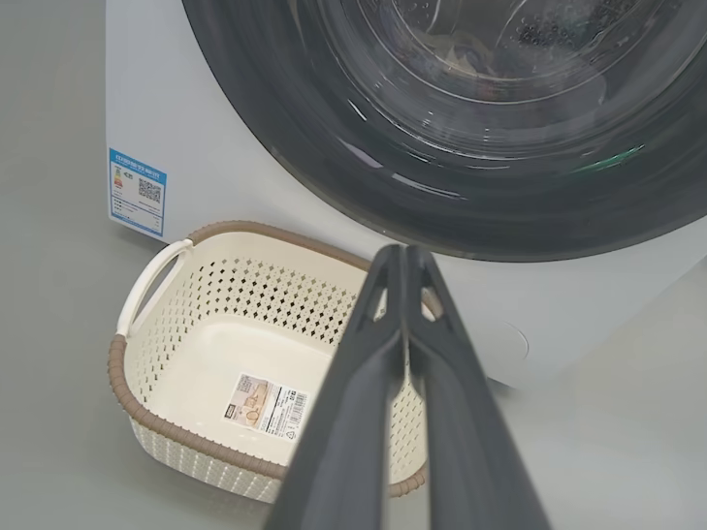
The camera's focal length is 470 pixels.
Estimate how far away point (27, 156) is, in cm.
53.1
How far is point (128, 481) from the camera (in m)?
0.396
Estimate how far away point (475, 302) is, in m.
0.553
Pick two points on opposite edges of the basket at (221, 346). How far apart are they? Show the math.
Physical size ≈ 24.0 cm
Edges: (172, 467), (270, 227)
Apparent size = sqrt((270 - 172)^2 + (467 - 227)^2) = 259 px
